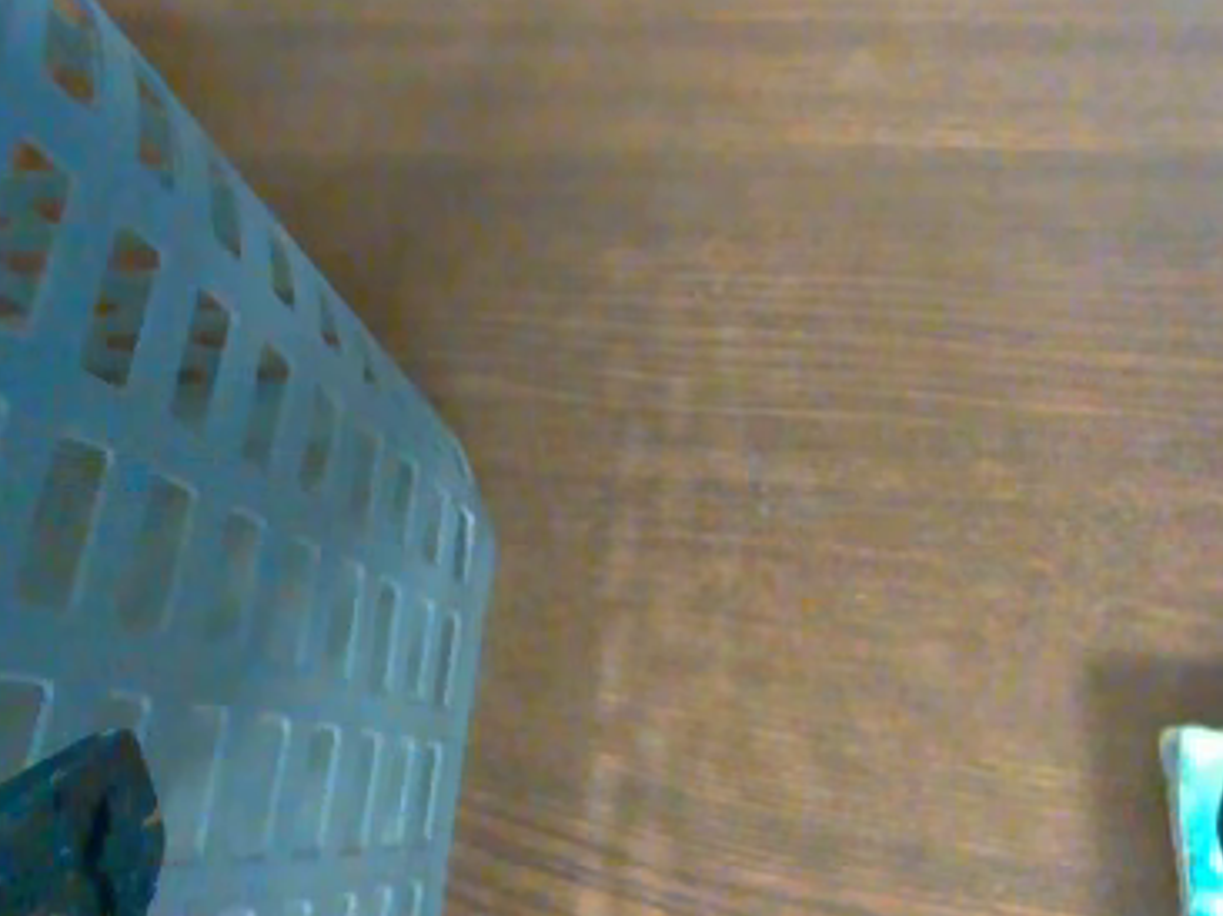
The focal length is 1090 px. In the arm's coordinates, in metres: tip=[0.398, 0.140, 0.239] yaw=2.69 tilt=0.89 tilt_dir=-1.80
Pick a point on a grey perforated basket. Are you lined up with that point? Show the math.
Grey perforated basket: pixel (81, 496)
Where the gripper would land if it went straight down: (914, 841)
Error right in the image ~ -0.105 m
Error up in the image ~ 0.044 m
Image right, in the arm's axes = (cos(yaw), sin(yaw)) = (cos(2.69), sin(2.69)) = (-0.900, 0.436)
Image up, in the arm's axes = (-sin(yaw), cos(yaw)) = (-0.436, -0.900)
Move = error right * image right + error up * image up = -0.105 * (-0.900, 0.436) + 0.044 * (-0.436, -0.900) = (0.075, -0.085) m
Goal = tip + move = (0.398, 0.140) + (0.075, -0.085) = (0.473, 0.055) m
Distance to move = sqrt(0.075**2 + (-0.085)**2) = 0.113 m
Lined up (within 0.02 m)? 0.113 >= 0.02, so no
